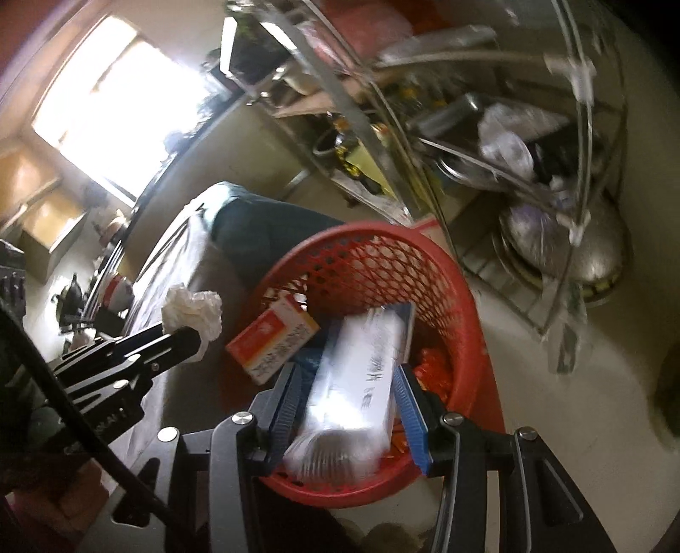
How far is the crumpled white paper near (194, 309) to the red-and-white carton near (272, 340), in cm? -> That's roughly 9.2 cm.
Could you tell me how far apart the point at (257, 231) and the point at (318, 267) really are, in cm? -> About 12.0 cm, straight-line.
Of the red-and-white carton near (272, 340) and the crumpled white paper near (194, 309), which one is farther from the camera? -> The red-and-white carton is deeper.
Which is nearest the camera out of the point at (396, 184) and the point at (466, 160)? -> The point at (466, 160) is nearer the lens.
How far is the point at (449, 371) to the point at (396, 184), in cm? -> I get 40.1 cm.
Quick one: depth of the point at (257, 231), in cm? -> Roughly 33.4 cm.
how far is it the point at (255, 469) to the point at (466, 160)
(in cm) -> About 43.0 cm apart.
Which is further into the scene, the point at (255, 469) or the point at (449, 371)? -> That would be the point at (449, 371).
